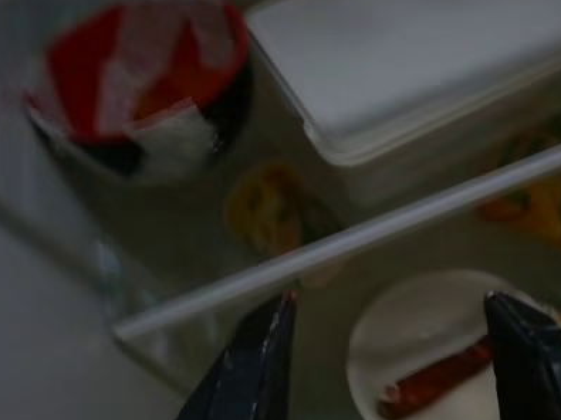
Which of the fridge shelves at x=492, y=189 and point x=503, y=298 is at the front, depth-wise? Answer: point x=503, y=298
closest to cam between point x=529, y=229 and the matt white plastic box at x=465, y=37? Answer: the matt white plastic box at x=465, y=37
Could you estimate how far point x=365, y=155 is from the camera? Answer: 23.2 cm
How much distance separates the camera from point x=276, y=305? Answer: 10.1 cm
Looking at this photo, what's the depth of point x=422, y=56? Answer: 23.7 cm
